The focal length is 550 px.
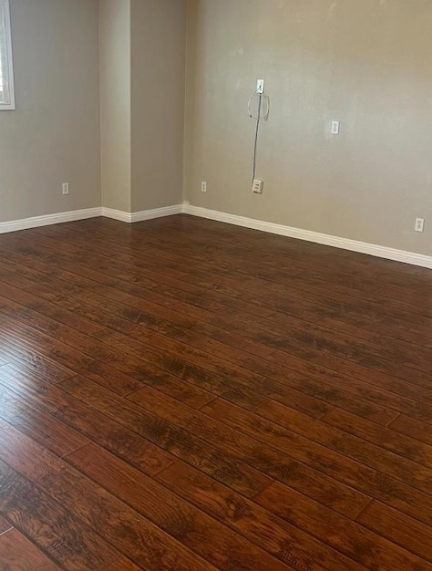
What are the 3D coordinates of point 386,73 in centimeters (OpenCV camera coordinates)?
(150, -185, 476)

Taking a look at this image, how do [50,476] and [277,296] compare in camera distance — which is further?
[277,296]

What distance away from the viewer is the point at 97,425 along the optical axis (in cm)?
249

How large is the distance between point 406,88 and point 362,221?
124cm

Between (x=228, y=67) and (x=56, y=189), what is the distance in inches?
88.4

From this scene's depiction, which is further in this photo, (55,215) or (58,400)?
(55,215)

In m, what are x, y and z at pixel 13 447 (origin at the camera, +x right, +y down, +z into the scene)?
(-0.84, 0.67, 2.34)

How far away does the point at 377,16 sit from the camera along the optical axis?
15.4 ft

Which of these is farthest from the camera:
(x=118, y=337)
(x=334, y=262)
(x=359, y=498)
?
(x=334, y=262)

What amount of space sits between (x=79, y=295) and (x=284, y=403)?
1.84 meters

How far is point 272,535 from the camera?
195 centimetres

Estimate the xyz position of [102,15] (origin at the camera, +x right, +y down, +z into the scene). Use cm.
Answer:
(-117, -279, 553)

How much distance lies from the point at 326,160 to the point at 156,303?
8.10 feet

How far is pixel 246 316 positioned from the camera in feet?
12.3

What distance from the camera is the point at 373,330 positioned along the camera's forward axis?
11.9 feet

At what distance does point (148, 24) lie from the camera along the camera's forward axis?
551cm

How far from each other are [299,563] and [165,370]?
1.32 m

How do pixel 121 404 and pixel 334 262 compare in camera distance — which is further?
pixel 334 262

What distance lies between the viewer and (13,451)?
2.32 m

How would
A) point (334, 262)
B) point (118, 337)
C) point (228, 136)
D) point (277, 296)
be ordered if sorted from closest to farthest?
point (118, 337)
point (277, 296)
point (334, 262)
point (228, 136)

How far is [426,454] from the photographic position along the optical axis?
7.90 feet

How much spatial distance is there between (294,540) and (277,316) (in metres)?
1.95

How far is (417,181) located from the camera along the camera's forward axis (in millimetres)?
4824
